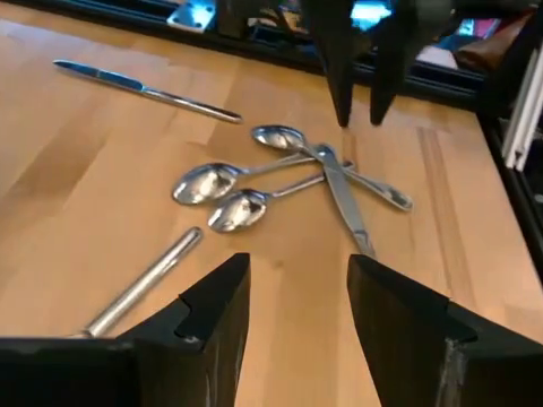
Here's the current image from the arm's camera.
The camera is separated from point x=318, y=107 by 17.6 inches.
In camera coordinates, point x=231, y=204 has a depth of 12.5 inches.
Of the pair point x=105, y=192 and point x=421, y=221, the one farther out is point x=421, y=221.
